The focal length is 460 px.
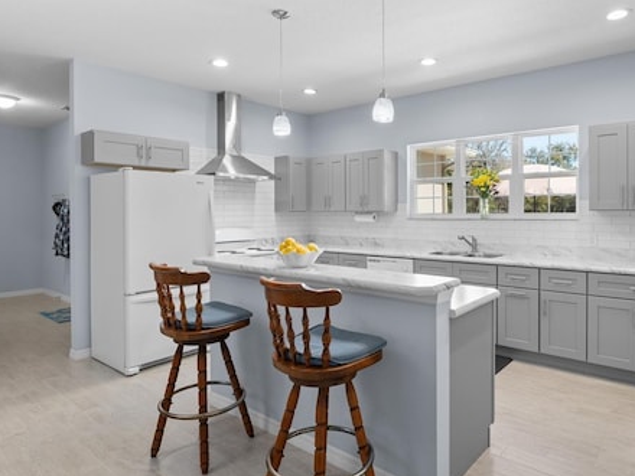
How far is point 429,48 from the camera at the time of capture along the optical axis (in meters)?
3.88

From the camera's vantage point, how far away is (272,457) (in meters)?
2.10

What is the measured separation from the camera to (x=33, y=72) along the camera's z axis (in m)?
5.09

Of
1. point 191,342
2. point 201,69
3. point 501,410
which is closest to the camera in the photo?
point 191,342

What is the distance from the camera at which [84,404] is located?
3.66 metres

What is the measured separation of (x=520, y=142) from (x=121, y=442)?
4.31m

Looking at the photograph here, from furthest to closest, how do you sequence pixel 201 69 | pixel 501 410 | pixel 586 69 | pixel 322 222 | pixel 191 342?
pixel 322 222 > pixel 201 69 > pixel 586 69 > pixel 501 410 > pixel 191 342

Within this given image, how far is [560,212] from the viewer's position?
4.31m

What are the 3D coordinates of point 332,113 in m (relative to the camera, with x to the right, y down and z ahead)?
(0.23, -1.80, 6.49)

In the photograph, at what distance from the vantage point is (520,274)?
395cm

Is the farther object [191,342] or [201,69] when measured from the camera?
[201,69]

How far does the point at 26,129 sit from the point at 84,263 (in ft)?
15.8

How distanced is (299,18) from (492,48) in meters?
1.73

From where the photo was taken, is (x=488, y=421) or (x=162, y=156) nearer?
(x=488, y=421)

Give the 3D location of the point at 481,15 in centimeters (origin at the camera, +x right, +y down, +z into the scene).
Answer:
(121, -165, 316)

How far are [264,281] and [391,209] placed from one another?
3820mm

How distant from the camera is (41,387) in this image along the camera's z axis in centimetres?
406

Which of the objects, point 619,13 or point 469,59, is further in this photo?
point 469,59

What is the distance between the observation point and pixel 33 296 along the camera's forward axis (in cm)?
819

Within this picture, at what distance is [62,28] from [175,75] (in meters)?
1.29

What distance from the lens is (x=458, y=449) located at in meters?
2.33

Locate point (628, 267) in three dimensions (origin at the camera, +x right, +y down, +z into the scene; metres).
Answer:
(2.54, 0.25, 3.45)

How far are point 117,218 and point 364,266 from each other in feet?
8.44
